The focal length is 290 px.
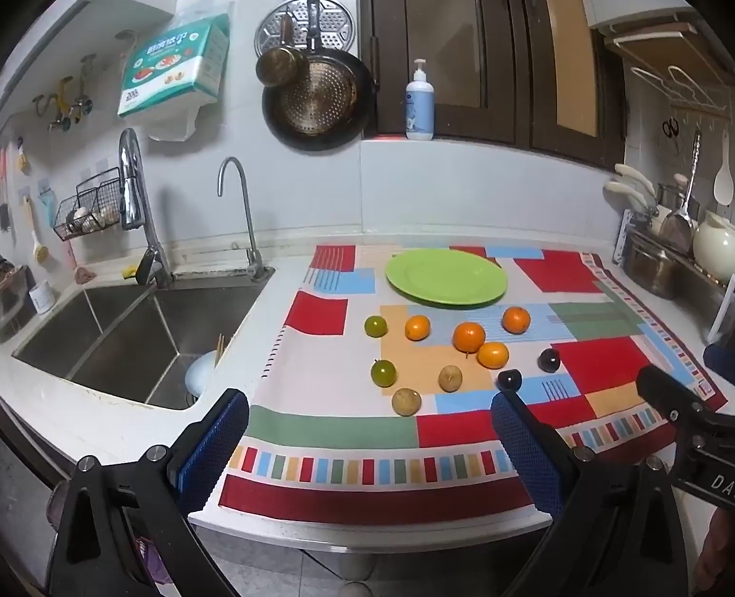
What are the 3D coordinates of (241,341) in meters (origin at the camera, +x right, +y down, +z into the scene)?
(-0.179, 0.060, 0.387)

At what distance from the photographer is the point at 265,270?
23.94 inches

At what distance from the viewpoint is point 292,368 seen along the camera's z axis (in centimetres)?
33.3

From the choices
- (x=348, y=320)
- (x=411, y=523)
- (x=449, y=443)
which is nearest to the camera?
(x=411, y=523)

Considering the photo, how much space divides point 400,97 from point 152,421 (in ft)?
2.413

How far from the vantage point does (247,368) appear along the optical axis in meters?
0.335

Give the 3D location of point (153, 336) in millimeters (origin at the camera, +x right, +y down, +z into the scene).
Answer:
(-524, 88, 576)

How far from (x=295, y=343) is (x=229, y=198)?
43.9cm

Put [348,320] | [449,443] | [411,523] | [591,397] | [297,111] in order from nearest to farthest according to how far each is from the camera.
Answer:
1. [411,523]
2. [449,443]
3. [591,397]
4. [348,320]
5. [297,111]

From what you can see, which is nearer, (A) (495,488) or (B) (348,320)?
(A) (495,488)

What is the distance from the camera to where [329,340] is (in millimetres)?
382

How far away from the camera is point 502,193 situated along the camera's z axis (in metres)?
0.586

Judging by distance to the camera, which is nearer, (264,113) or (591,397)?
(591,397)

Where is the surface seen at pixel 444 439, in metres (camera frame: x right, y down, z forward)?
(0.072, 0.132, 0.247)

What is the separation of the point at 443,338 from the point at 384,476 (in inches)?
8.29

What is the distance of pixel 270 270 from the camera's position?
60.7 centimetres

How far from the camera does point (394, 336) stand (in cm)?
38.9

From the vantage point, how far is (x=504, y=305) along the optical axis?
0.445 meters

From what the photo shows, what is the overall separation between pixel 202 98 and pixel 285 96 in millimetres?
174

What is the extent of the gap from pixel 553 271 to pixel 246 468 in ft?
2.176

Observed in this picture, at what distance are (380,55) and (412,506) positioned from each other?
2.538 ft

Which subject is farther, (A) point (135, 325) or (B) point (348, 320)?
(A) point (135, 325)

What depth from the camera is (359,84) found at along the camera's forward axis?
1.469 ft
